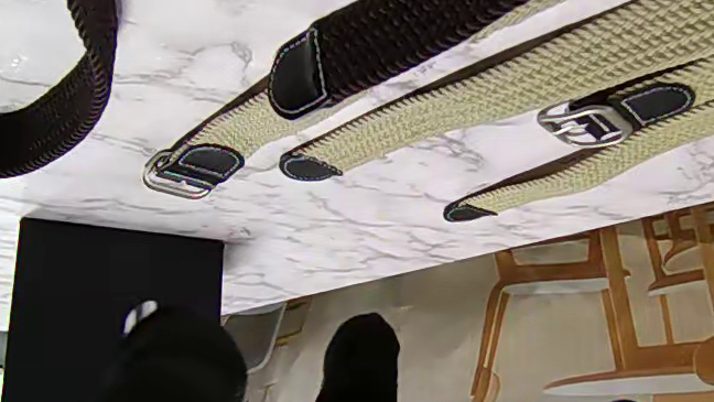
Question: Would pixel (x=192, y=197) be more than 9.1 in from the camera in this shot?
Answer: Yes.

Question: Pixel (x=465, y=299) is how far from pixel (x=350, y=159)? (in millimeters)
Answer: 404 mm.

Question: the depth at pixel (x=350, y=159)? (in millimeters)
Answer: 366 mm.

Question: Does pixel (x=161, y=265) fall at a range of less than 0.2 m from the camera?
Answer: No.

